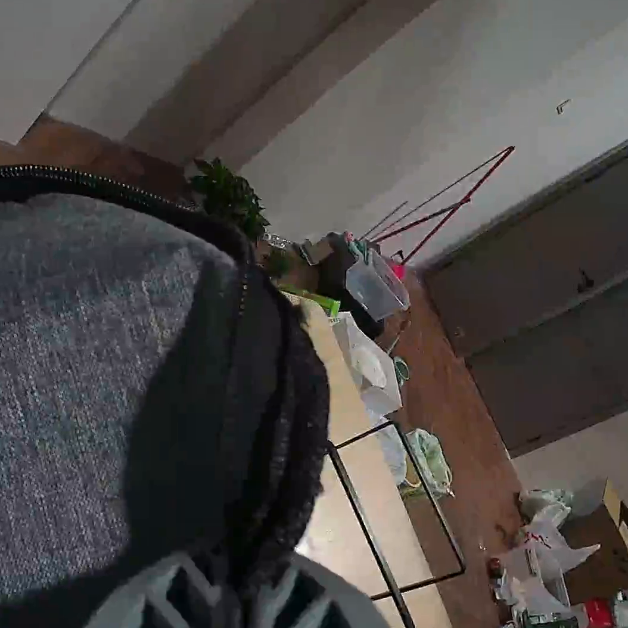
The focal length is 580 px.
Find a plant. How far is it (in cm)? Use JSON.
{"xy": [227, 197], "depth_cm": 193.9}
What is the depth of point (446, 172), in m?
3.109
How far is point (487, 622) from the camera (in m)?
2.680
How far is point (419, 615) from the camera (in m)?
0.605
